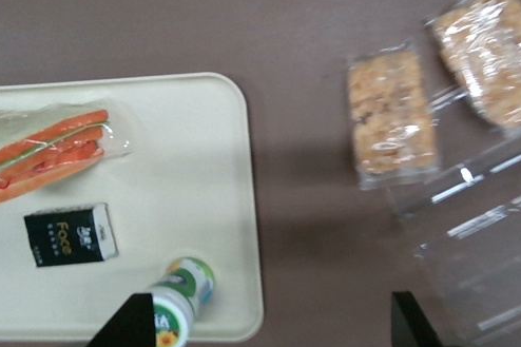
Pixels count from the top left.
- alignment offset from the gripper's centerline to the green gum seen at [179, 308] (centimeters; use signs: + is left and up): 9, -9
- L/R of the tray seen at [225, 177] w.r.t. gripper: left
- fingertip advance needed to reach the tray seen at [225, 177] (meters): 0.24
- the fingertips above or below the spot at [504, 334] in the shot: above
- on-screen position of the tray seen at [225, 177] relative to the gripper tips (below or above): above
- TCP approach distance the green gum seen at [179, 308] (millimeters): 162
